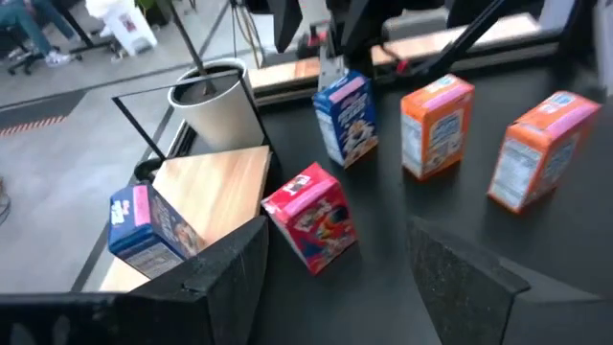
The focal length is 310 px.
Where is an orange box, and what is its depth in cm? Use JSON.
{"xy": [546, 133], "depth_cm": 28.7}
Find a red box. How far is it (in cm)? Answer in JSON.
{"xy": [307, 210], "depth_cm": 31.1}
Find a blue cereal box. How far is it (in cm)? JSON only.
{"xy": [343, 101], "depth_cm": 40.7}
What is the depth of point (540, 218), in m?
0.360
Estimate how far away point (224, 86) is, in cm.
49.9
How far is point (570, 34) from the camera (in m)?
0.501
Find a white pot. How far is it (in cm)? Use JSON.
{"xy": [222, 119], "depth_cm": 47.6}
